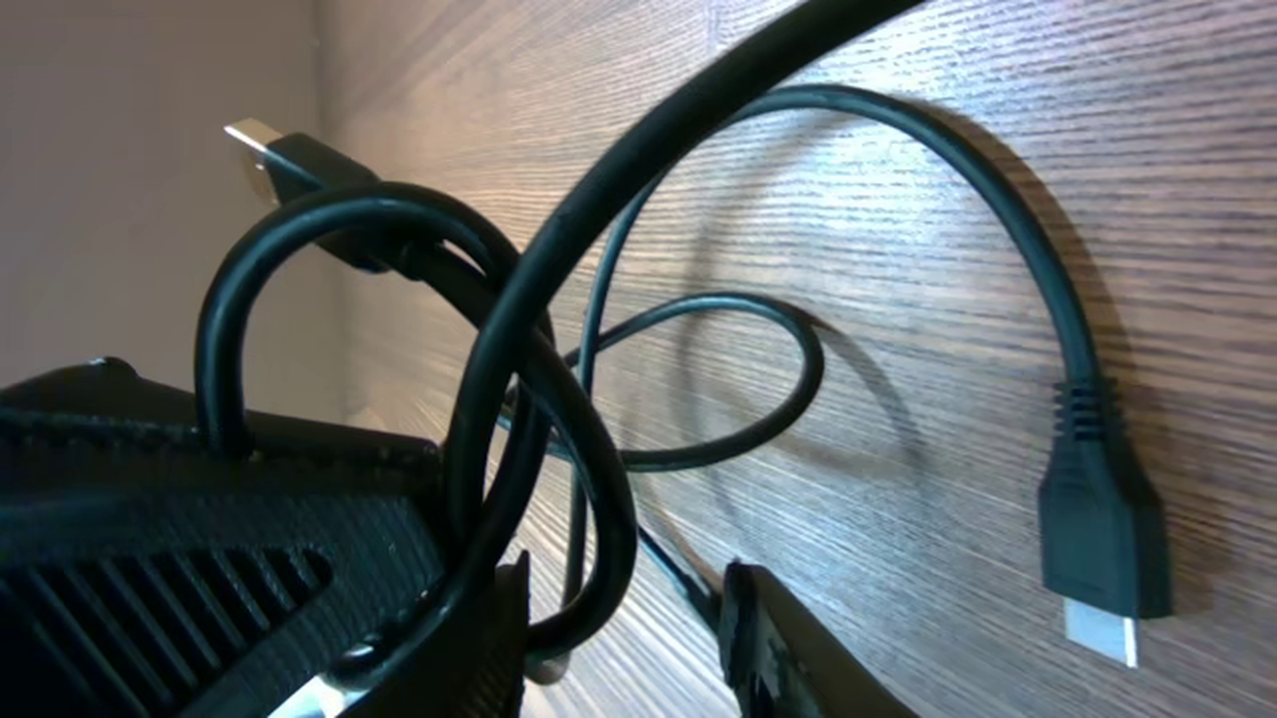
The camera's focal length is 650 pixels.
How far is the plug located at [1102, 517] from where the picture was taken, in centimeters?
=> About 11.7 cm.
